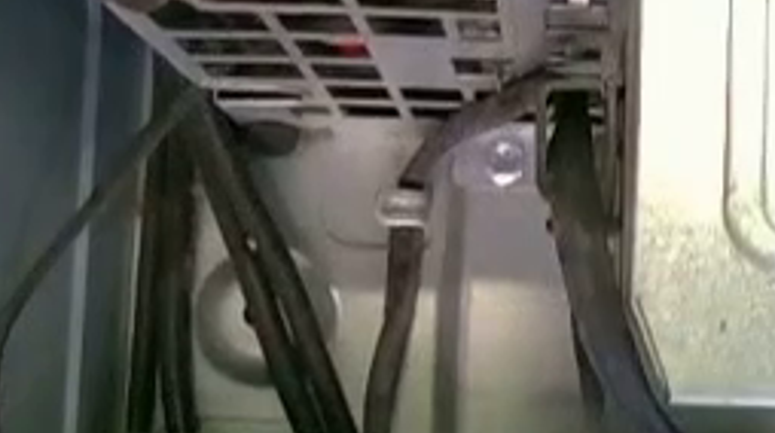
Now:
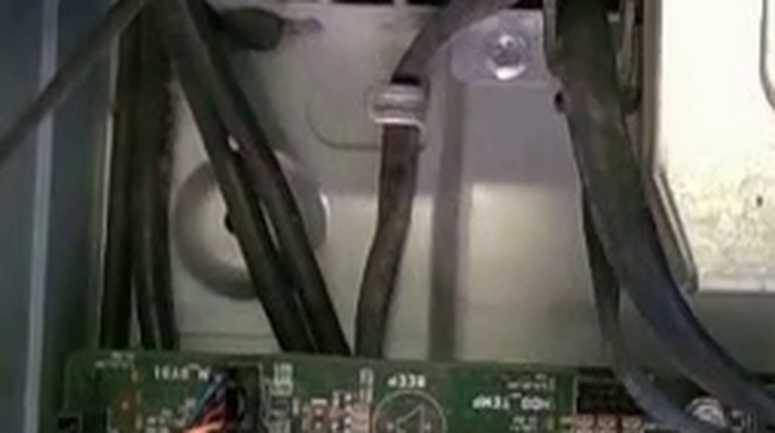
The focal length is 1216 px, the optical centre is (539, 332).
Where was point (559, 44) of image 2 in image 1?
[550, 177]
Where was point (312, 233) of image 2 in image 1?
[324, 325]
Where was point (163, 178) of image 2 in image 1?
[186, 274]
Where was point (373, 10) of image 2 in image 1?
[382, 121]
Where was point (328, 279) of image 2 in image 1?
[338, 367]
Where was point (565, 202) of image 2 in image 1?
[557, 299]
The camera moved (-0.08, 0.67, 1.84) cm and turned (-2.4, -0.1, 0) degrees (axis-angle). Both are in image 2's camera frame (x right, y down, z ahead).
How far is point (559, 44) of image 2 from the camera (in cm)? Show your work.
Match in image 1: (550, 177)
Lens distortion: small
Corrected for the turn = (550, 177) rotated by (2.4, 0.1, 0) degrees = (552, 125)
Shift in y = 125 - 44 = 81 px
Pixels from centre = 125 - 332 = -207 px
Depth = (focal length · move down - pixels from centre · move ahead) / shift = (1216 · 0.67 - (-207) · 1.84) / 81 = (814.72 - (-380.88)) / 81 = 1195.6 / 81 = 14.8 cm
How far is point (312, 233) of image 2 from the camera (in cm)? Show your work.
Match in image 1: (324, 325)
Lens distortion: small
Corrected for the turn = (324, 325) rotated by (2.4, 0.1, 0) degrees = (326, 274)
Shift in y = 274 - 233 = 41 px
Pixels from centre = 274 - 332 = -58 px
Depth = (focal length · move down - pixels from centre · move ahead) / shift = (1216 · 0.67 - (-58) · 1.84) / 41 = (814.72 - (-106.72)) / 41 = 921.44 / 41 = 22.5 cm
